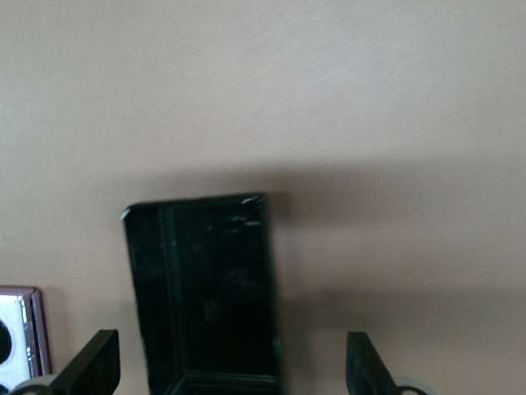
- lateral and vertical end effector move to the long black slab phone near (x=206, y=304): Left 1.4 cm / up 0.8 cm
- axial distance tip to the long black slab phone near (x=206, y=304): 2.0 cm
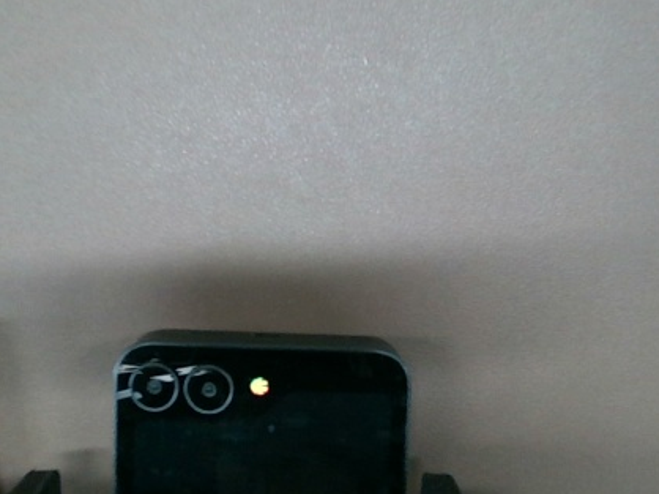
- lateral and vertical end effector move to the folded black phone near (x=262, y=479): Right 0.6 cm / up 1.1 cm
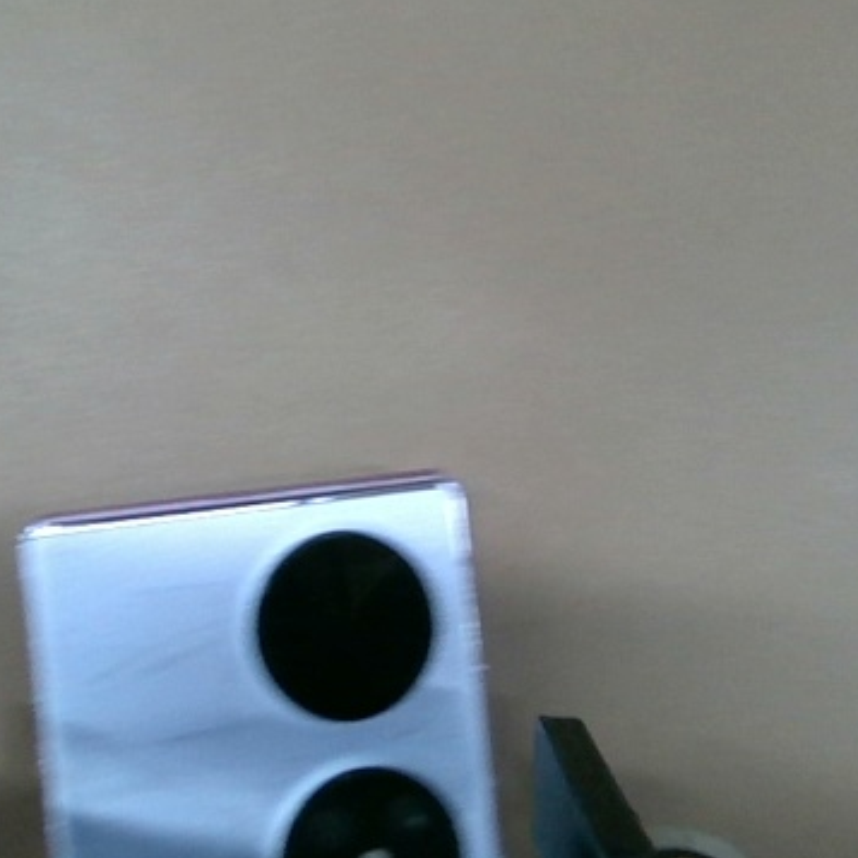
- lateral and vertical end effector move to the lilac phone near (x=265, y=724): Right 0.1 cm / up 0.7 cm
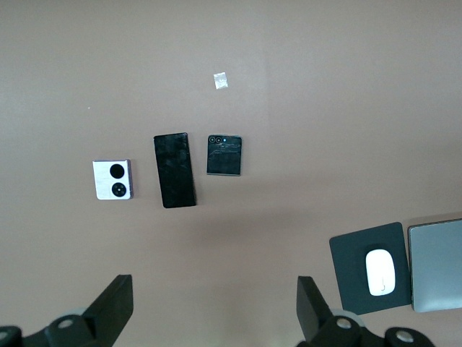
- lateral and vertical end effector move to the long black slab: Left 11.4 cm / up 3.8 cm
